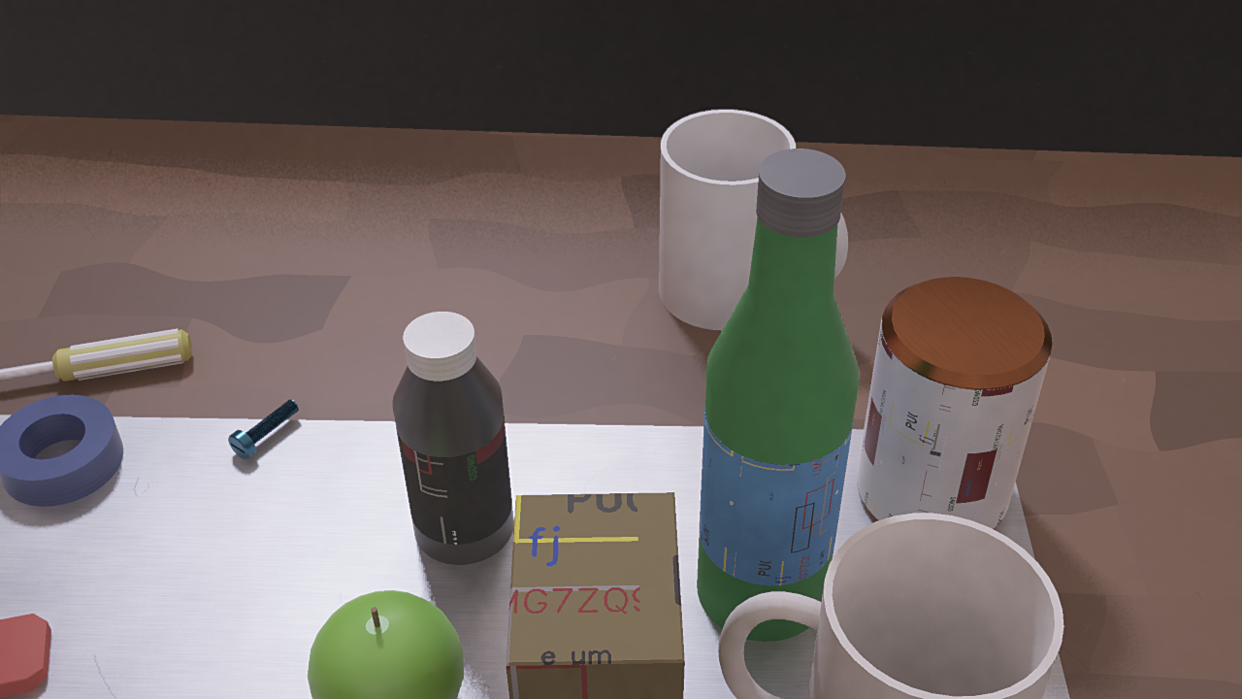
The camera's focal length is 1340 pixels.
**Question:** Between the bottle at (452, 443) and the box at (595, 598), what's the distance?
**Answer:** Approximately 140 mm.

**Question:** What's the depth to the box at (595, 598)?
**Answer:** Approximately 462 mm.

**Question:** How far is the point at (470, 426) from where the picture was taken?
**Answer:** Approximately 577 mm.

**Question:** How far away from the viewer does the bottle at (452, 443) sit?
**Answer:** Approximately 578 mm.

**Question:** Distance from the bolt at (260, 430) to the point at (1155, 451)?
**Answer:** Approximately 457 mm.

**Question:** From this vantage point, how far off is the can at (951, 400)?
**Answer:** Approximately 573 mm.

**Question:** The bolt at (260, 430) closer than 1100 mm to the lens?
**Answer:** Yes.

**Question:** Find out if the point at (588, 303) is farther than 1900 mm from the camera
**Answer:** No.

